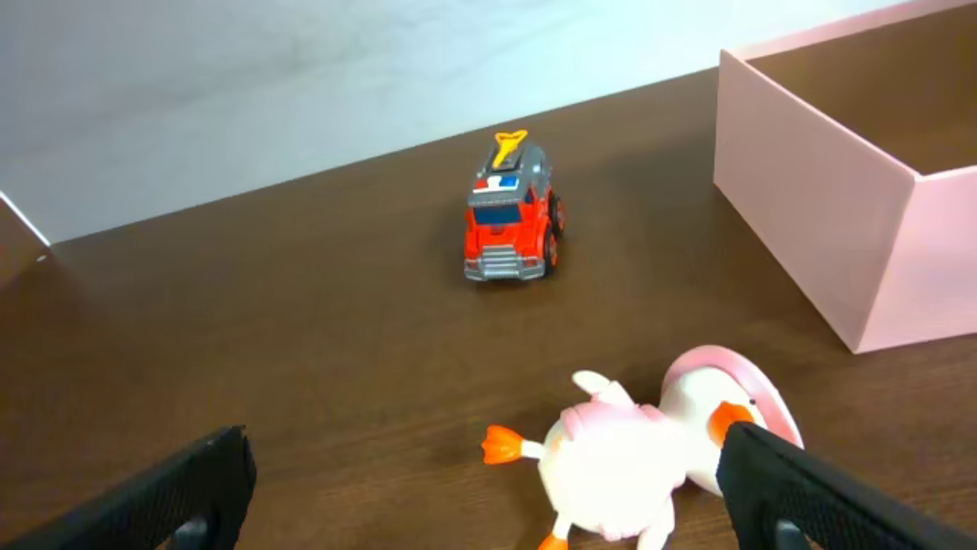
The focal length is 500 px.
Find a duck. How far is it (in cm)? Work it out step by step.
Pixel: (641, 449)
Edges: (552, 503), (760, 370)
Size in pixels = sqrt((760 - 552)**2 + (503 - 370)**2) = 247 px
Real size ~ 10.2 cm
Depth = focal length * real size / size in pixels = 500 * 10.2 / 247 = 20.6 cm
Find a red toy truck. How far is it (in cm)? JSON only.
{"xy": [512, 231], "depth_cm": 32.6}
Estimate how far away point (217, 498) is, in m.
0.084
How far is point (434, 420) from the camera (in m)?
0.280
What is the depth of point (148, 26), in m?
0.503
